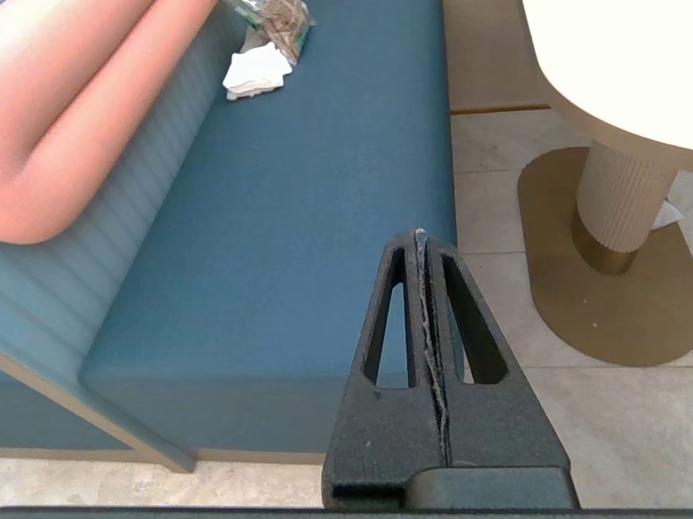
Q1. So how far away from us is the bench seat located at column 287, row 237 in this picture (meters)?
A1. 0.715 m

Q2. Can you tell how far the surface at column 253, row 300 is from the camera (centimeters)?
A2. 65.0 cm

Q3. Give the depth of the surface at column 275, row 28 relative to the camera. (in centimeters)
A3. 105.7 cm

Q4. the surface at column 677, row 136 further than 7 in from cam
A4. yes

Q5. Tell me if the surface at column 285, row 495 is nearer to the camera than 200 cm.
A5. yes

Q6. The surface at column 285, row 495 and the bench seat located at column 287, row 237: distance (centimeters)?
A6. 51.0 cm

